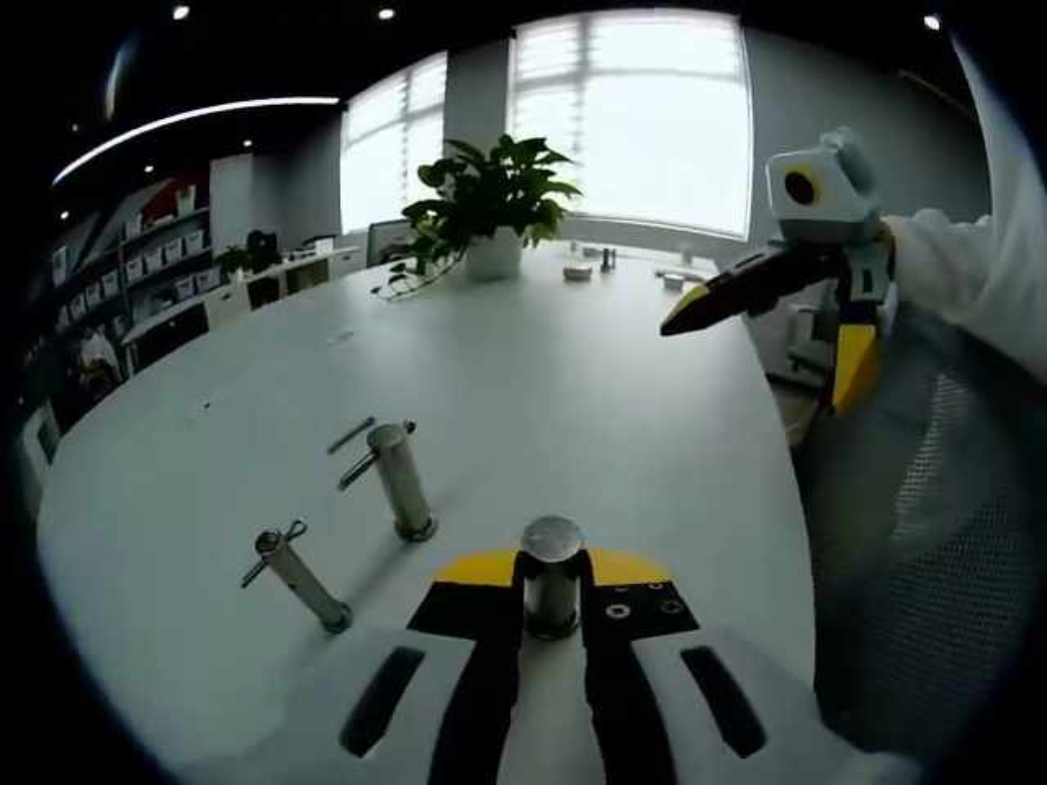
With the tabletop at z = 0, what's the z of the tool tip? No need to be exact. roughly 5 cm
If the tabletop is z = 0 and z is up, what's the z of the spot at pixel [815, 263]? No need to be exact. roughly 15 cm
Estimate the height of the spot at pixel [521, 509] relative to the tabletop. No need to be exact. roughly 0 cm
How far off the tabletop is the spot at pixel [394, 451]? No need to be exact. roughly 6 cm
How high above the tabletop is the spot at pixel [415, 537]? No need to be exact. roughly 0 cm
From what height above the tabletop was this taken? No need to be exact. roughly 16 cm
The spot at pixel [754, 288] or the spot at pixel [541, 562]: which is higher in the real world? the spot at pixel [754, 288]
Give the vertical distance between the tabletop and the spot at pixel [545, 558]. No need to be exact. roughly 6 cm
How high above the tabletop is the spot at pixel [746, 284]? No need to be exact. roughly 12 cm
